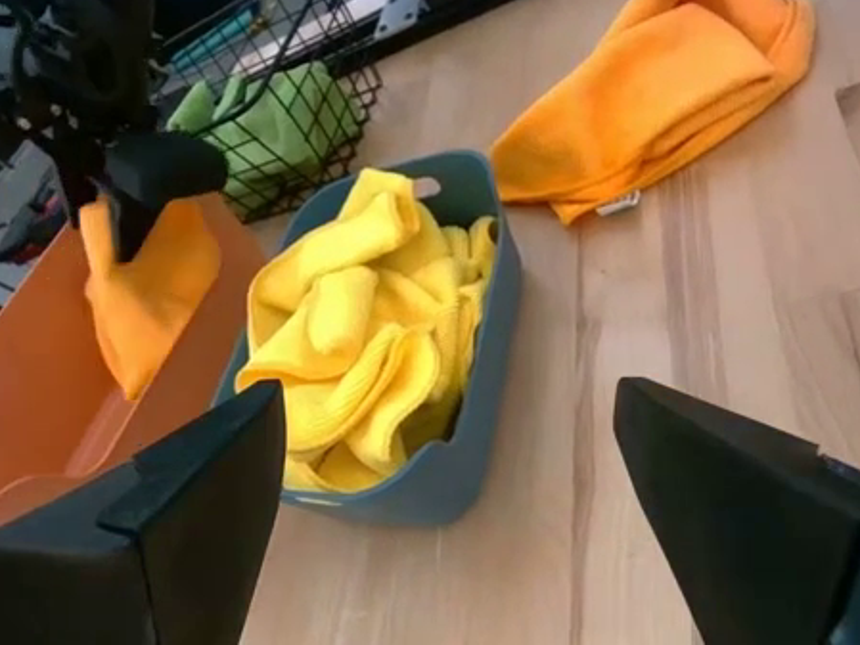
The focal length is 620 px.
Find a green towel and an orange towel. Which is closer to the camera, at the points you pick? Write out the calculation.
Green towel: pixel (303, 100), depth: about 53.3 cm
Orange towel: pixel (703, 50), depth: about 37.2 cm
Comparison: 37.2 < 53.3
Closer to the camera: orange towel
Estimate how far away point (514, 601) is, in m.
0.28
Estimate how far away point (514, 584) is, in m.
0.28
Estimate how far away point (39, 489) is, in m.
0.36
